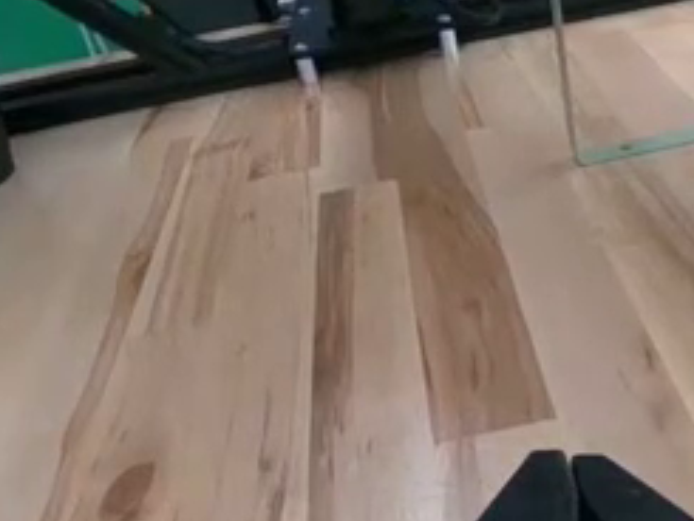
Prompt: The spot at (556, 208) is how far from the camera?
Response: around 44.8 centimetres

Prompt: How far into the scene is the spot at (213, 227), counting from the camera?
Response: around 52.3 centimetres

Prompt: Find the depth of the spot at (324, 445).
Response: around 33.4 centimetres

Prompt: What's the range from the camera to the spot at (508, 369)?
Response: around 34.6 centimetres

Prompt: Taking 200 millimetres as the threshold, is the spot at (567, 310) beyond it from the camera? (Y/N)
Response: Y

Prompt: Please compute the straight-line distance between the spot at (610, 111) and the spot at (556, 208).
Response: around 12.2 centimetres

